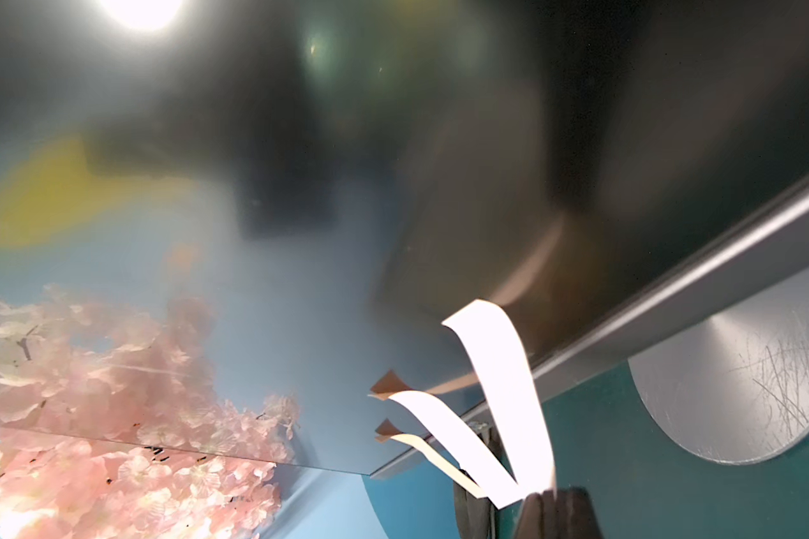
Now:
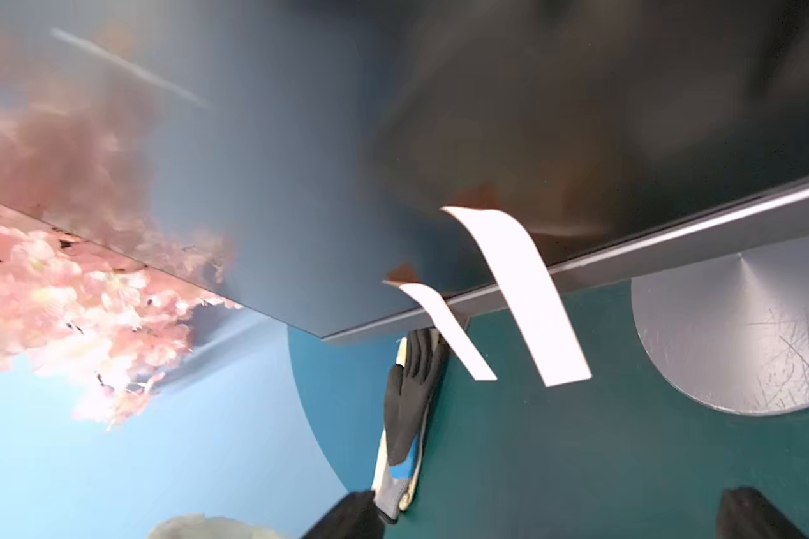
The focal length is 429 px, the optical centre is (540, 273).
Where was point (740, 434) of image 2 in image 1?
[748, 483]
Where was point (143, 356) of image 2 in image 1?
[239, 523]
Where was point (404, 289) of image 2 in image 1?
[395, 436]
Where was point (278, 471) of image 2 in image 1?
out of view
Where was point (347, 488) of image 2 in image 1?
out of view
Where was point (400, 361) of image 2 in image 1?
hidden
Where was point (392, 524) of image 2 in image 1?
out of view
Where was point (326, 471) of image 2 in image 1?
out of view
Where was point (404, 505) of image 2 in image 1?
out of view
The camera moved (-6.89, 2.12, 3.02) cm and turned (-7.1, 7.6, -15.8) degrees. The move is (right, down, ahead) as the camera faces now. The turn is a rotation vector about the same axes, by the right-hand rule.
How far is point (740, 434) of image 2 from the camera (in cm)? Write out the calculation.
Same point in image 1: (748, 483)
Lens distortion: small, but non-square pixels can throw off triangulation
Estimated depth ≈ 28.4 cm
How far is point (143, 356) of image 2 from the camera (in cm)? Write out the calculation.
Same point in image 1: (239, 523)
Lens distortion: small, but non-square pixels can throw off triangulation
Estimated depth ≈ 55.4 cm
